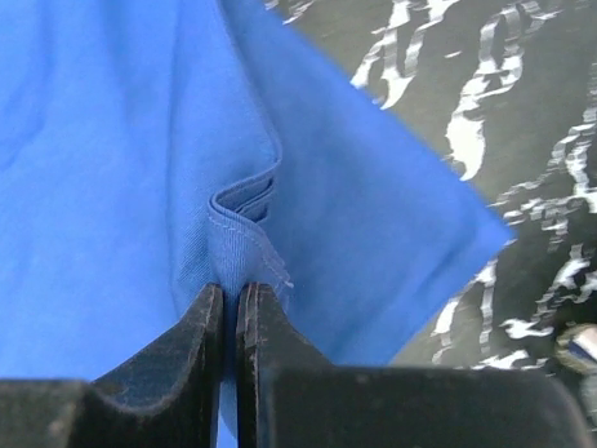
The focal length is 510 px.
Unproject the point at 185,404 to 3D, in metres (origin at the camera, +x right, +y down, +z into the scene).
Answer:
(-0.014, 0.023, 0.063)

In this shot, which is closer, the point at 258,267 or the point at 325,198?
the point at 258,267

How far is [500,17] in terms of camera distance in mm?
261

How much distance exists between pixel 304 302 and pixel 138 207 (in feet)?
0.33

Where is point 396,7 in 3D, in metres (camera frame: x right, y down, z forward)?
(0.049, -0.109, 0.261)

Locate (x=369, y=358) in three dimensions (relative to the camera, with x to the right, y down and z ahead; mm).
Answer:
(37, 71, 269)

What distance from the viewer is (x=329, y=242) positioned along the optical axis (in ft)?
0.87

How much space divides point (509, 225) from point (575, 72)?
82 mm

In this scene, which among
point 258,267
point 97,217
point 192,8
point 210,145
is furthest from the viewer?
point 97,217

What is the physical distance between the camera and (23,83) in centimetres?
25.5

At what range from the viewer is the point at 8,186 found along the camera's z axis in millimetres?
260

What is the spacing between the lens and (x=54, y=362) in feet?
0.88

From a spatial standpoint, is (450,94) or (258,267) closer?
(258,267)

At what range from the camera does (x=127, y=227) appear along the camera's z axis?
0.26 metres

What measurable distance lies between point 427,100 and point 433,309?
0.11 m

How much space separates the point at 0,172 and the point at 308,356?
0.790 ft

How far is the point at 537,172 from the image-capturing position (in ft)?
0.87

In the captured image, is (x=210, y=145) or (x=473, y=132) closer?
(x=210, y=145)

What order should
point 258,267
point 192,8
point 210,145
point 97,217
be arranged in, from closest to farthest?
point 258,267 < point 210,145 < point 192,8 < point 97,217

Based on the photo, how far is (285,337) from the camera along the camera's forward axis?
0.10 metres

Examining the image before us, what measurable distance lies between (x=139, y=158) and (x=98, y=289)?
0.07 meters

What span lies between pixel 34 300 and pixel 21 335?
0.02 meters

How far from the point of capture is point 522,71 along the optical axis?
263 millimetres
